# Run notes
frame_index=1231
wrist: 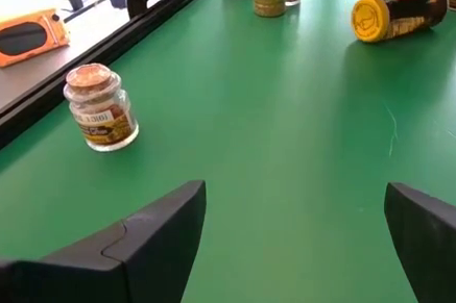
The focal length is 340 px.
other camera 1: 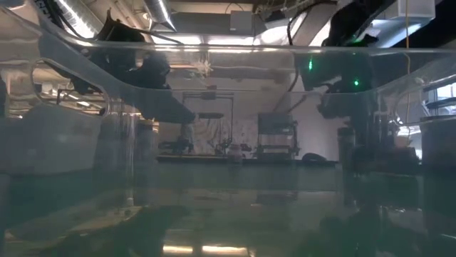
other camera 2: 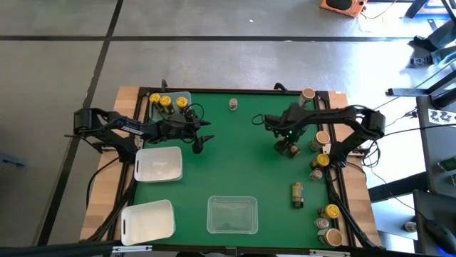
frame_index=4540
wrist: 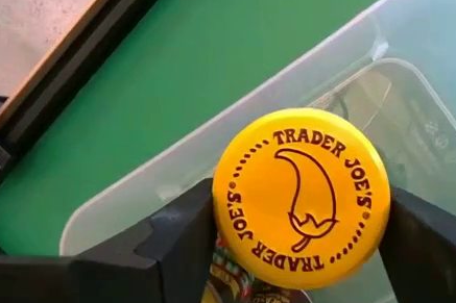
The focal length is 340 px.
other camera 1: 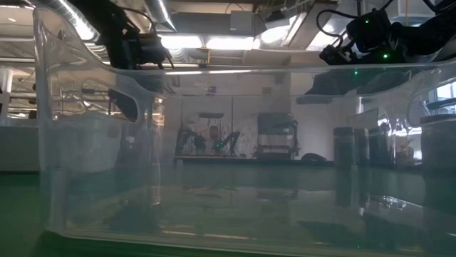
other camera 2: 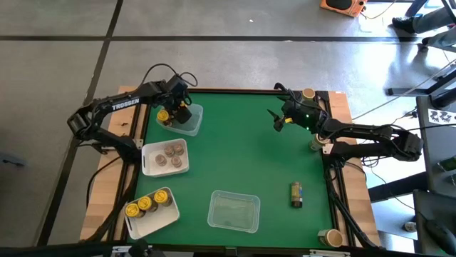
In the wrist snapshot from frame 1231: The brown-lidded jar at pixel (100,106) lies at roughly 24.1cm from the camera.
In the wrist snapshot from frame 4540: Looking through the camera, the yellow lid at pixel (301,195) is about 8.9cm away.
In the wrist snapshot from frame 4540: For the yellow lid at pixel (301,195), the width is 4.6cm.
